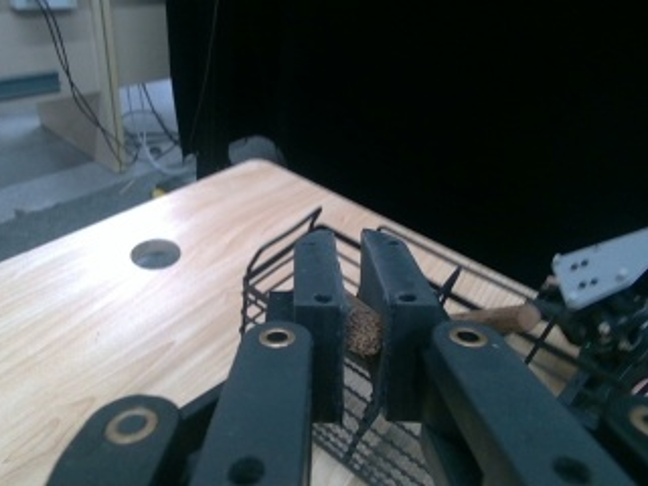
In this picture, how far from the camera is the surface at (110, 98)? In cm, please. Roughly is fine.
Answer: roughly 149 cm
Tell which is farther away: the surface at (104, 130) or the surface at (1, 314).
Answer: the surface at (104, 130)
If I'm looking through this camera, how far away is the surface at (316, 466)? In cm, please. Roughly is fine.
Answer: roughly 30 cm
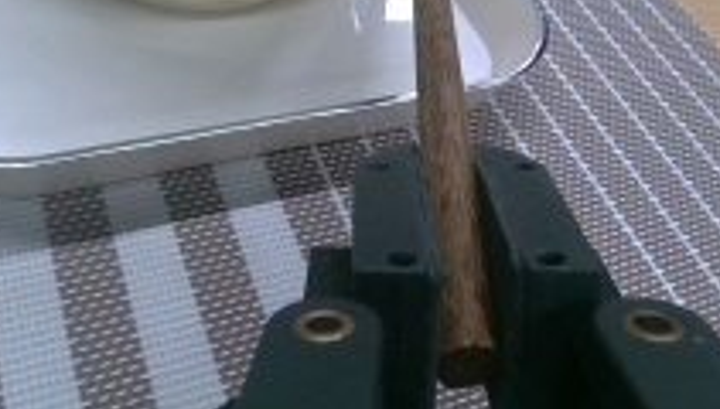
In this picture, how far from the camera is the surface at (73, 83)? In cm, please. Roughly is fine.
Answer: roughly 16 cm
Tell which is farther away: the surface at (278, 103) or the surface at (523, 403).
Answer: the surface at (278, 103)
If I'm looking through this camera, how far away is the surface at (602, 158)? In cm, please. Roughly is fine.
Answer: roughly 18 cm
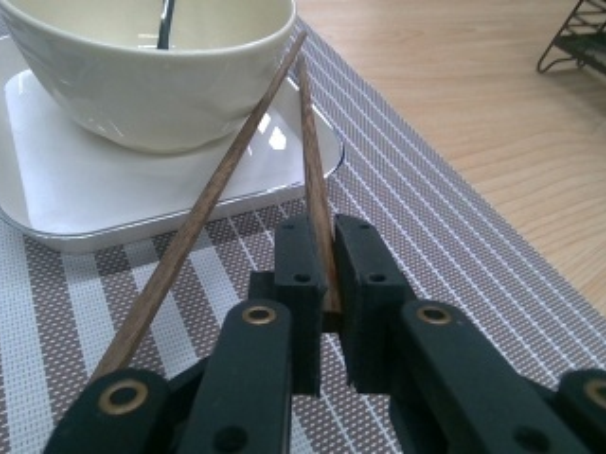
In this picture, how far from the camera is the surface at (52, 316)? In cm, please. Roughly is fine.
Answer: roughly 14 cm
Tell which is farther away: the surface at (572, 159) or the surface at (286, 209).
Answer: the surface at (572, 159)
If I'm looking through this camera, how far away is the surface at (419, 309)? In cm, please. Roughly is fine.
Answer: roughly 7 cm
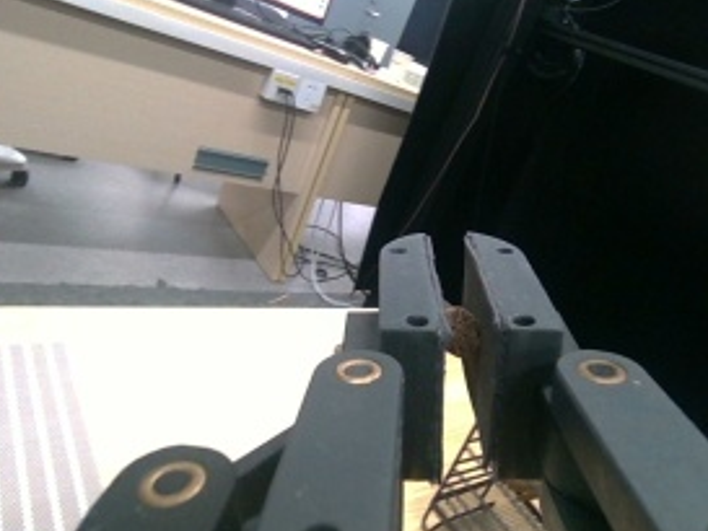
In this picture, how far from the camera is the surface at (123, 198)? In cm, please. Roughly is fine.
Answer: roughly 206 cm
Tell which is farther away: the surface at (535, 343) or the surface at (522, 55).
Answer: the surface at (522, 55)
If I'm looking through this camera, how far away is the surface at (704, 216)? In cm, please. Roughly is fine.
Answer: roughly 118 cm
